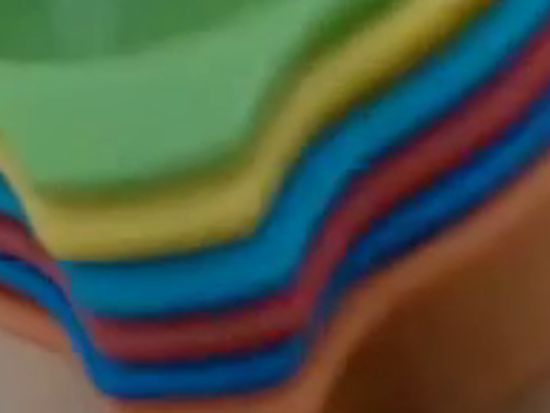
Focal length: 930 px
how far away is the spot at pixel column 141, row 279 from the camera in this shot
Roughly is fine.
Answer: about 3 inches
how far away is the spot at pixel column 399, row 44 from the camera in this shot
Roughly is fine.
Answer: about 3 inches
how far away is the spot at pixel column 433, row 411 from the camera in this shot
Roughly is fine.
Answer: about 4 inches
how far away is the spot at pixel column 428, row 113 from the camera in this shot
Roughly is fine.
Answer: about 3 inches
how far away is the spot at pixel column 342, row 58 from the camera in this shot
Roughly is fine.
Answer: about 3 inches
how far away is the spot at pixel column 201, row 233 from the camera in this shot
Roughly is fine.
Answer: about 3 inches
